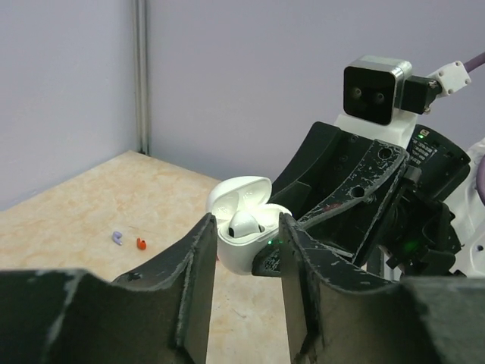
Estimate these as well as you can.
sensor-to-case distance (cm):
15
